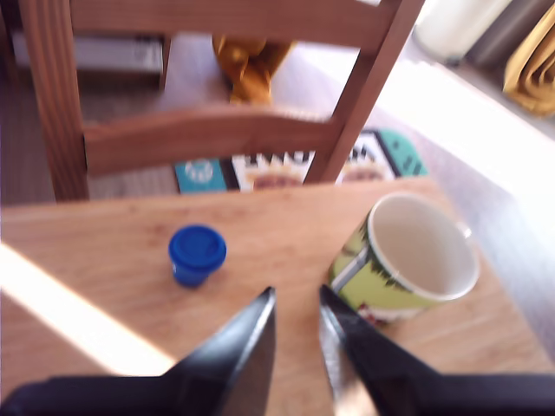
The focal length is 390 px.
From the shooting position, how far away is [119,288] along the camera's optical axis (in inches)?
9.45

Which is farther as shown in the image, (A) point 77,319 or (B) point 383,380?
(A) point 77,319

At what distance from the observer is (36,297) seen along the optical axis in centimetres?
22.3

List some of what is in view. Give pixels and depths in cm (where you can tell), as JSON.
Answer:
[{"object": "table", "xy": [104, 251], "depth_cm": 24.9}, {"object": "cup", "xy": [414, 261]}, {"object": "capsule", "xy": [197, 253], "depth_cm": 24.1}]

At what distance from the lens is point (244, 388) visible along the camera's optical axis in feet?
0.290

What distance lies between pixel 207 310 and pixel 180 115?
189 mm

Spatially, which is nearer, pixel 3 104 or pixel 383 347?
pixel 383 347

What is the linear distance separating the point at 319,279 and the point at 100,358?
150 millimetres

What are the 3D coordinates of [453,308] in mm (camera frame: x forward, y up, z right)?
(334, -87, 147)

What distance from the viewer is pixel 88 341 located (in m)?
0.221

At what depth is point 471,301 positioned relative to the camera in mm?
345

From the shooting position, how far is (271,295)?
0.121 m

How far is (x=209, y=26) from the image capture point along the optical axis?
32.6cm

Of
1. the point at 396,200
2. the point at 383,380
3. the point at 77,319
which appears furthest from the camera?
the point at 396,200

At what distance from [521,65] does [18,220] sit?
8.824 feet

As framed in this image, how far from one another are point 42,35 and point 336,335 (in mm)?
289

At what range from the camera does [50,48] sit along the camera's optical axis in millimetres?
277

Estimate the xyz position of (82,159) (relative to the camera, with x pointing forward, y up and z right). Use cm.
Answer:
(34.7, 4.1, -17.4)
